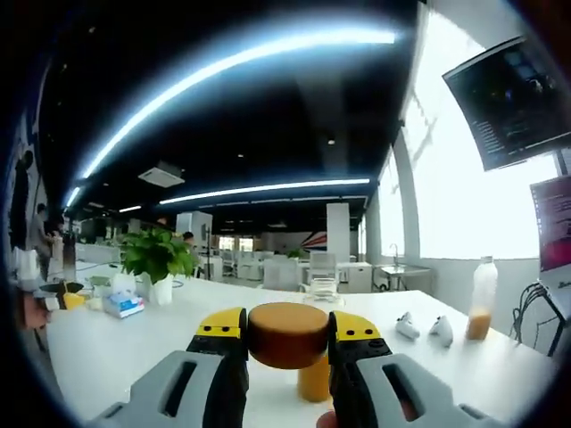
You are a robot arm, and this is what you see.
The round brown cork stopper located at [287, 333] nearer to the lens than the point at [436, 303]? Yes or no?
yes

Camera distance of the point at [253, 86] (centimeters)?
Somewhere near 176.1 centimeters.

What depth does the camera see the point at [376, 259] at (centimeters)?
I'd estimate 430.5 centimeters.

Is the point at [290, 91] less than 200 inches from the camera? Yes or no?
yes

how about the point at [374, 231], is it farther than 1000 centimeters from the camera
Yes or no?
no

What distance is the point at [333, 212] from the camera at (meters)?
That's 5.363 meters.

